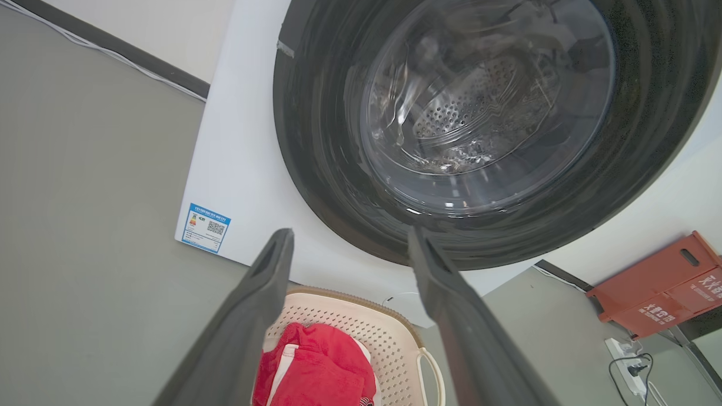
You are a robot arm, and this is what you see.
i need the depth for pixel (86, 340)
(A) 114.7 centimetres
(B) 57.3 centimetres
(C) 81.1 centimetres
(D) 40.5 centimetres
D
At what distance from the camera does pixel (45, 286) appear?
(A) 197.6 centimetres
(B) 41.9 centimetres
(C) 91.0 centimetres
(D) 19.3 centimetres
B
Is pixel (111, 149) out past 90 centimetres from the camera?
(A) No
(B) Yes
A
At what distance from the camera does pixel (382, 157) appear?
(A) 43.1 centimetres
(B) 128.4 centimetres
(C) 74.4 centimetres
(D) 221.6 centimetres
A
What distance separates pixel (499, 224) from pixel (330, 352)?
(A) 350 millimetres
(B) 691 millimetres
A
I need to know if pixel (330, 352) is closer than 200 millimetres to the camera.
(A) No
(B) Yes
A
